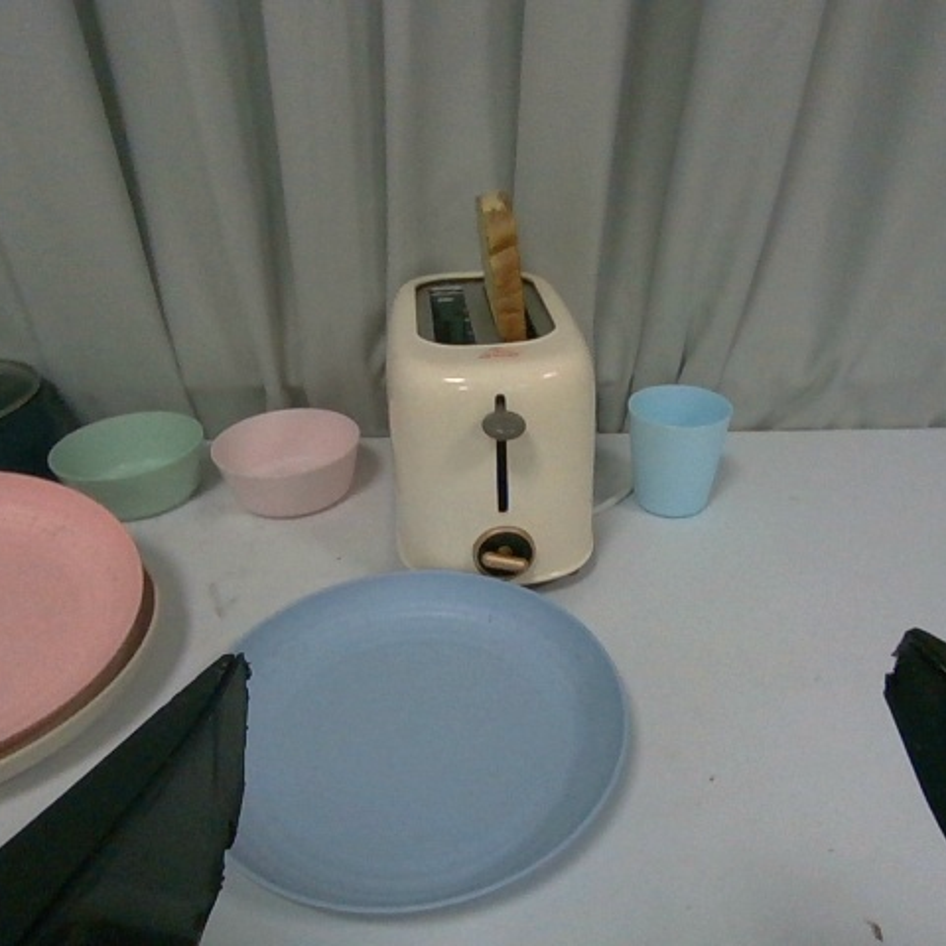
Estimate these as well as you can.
In image terms, to be aligned with the gripper, the blue plate at pixel (436, 743) must travel to the right.
The vertical direction in the image that takes the gripper toward the blue plate at pixel (436, 743) is down.
the on-screen vertical direction for getting the blue plate at pixel (436, 743) to the cream toaster at pixel (493, 414) is up
